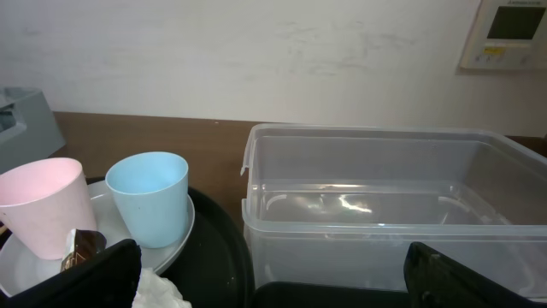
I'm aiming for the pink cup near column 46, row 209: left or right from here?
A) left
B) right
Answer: A)
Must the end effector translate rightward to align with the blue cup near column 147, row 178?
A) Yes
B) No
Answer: B)
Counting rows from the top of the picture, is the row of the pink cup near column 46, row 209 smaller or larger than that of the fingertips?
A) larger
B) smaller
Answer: B)
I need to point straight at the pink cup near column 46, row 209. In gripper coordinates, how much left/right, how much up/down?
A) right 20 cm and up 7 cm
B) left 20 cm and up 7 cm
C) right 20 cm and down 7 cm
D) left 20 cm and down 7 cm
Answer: D)
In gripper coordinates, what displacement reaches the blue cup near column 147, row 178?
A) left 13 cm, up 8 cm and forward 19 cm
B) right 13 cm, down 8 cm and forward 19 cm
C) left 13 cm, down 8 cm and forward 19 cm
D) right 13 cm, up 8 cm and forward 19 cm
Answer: C)
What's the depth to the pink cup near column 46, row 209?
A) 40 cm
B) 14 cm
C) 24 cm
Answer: C)
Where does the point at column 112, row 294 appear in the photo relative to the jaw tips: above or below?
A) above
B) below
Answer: B)
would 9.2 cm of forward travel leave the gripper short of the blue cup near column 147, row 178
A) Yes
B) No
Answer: A)
